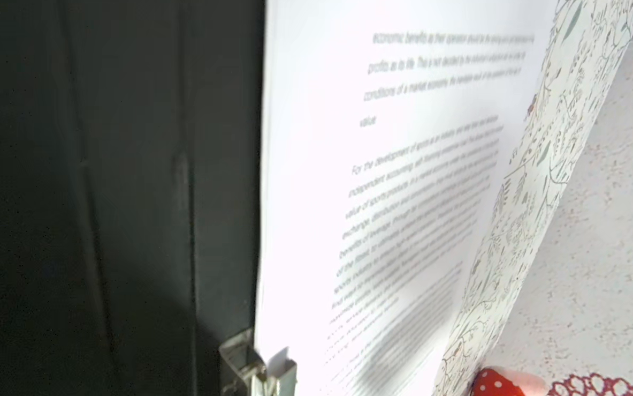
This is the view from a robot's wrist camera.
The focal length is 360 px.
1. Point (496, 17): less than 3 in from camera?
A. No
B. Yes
A
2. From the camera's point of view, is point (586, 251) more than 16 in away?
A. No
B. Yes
B
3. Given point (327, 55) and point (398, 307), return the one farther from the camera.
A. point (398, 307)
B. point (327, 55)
A
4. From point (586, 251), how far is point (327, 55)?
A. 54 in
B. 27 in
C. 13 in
B
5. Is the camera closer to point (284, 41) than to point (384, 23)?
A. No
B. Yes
B
